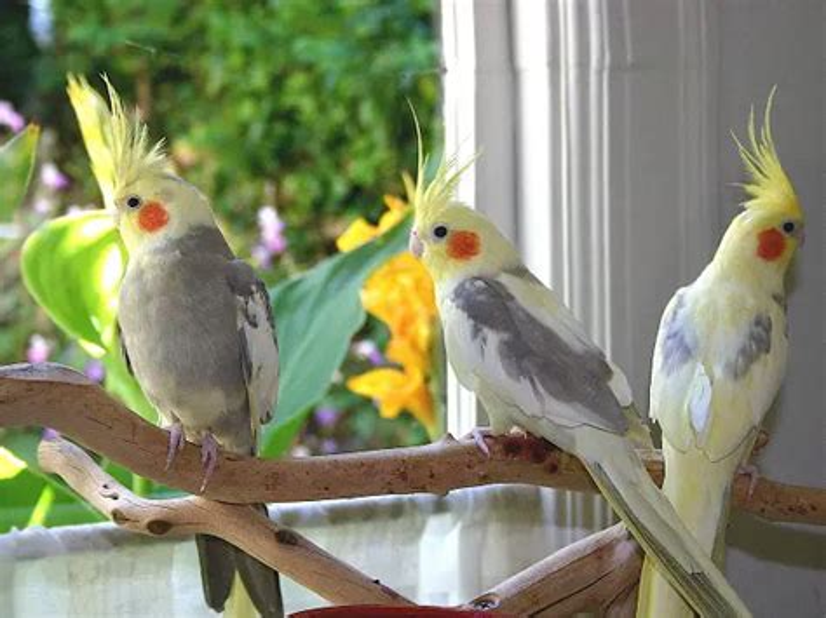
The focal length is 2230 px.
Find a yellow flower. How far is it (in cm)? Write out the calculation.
Location: (401, 319)
Endpoints: (385, 195), (431, 432)
Span in the image = √((431 − 385)² + (432 − 195)²) = 241 px
Physical span ≈ 15.2 cm
Depth = focal length × physical span / span in the image = 2230 × 15.2 / 241 = 140.6 cm
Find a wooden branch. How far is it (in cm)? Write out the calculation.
Location: (216, 524)
Endpoints: (39, 458), (408, 604)
Span in the image = √((408 − 39)² + (604 − 458)²) = 397 px
Physical span ≈ 20.5 cm
Depth = focal length × physical span / span in the image = 2230 × 20.5 / 397 = 115.2 cm
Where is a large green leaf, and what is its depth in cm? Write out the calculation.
Location: (319, 329)
Endpoints: (262, 453), (408, 218)
Span in the image = √((408 − 262)² + (453 − 218)²) = 277 px
Physical span ≈ 17.3 cm
Depth = focal length × physical span / span in the image = 2230 × 17.3 / 277 = 139.3 cm
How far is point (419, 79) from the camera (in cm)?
152.9
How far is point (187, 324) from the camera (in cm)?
113.3
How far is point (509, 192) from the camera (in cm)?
135.6
